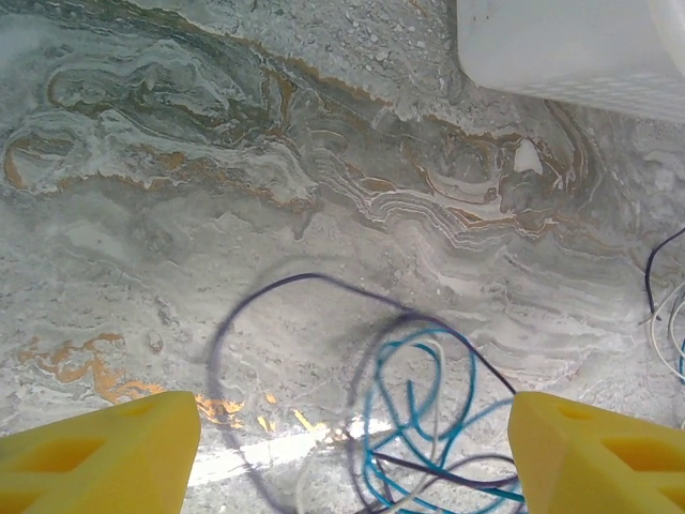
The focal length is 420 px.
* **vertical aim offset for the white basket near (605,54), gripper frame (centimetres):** up by 7.3
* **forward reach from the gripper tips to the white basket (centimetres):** 7.5
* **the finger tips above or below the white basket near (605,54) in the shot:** below
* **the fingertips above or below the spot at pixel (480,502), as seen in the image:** above
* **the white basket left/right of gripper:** right
